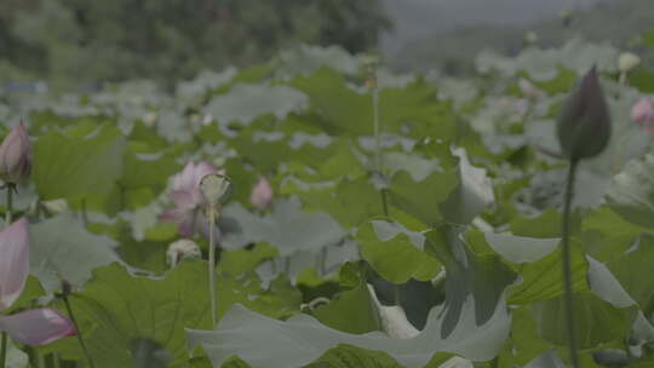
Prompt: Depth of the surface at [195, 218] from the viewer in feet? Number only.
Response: 9.9

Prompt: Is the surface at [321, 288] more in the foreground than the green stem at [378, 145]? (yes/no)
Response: Yes.

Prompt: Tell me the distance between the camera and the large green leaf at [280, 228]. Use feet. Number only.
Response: 10.5

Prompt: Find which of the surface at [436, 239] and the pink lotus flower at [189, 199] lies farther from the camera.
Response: pink lotus flower at [189, 199]

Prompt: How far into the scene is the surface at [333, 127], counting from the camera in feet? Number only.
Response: 14.7

